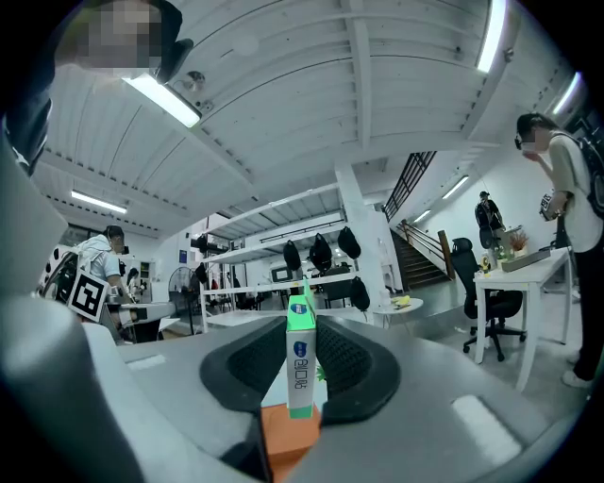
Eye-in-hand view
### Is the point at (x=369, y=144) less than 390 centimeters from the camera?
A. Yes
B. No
A. Yes

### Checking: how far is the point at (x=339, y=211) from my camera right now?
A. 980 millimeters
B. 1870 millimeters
B. 1870 millimeters

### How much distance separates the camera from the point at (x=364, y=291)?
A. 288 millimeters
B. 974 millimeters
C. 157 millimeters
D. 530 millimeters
B. 974 millimeters

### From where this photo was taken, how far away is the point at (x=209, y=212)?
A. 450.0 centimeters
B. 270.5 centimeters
B. 270.5 centimeters

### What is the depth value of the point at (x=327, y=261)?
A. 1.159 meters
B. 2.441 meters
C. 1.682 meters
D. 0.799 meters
A. 1.159 meters

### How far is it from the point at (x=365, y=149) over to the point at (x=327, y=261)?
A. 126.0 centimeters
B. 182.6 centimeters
B. 182.6 centimeters

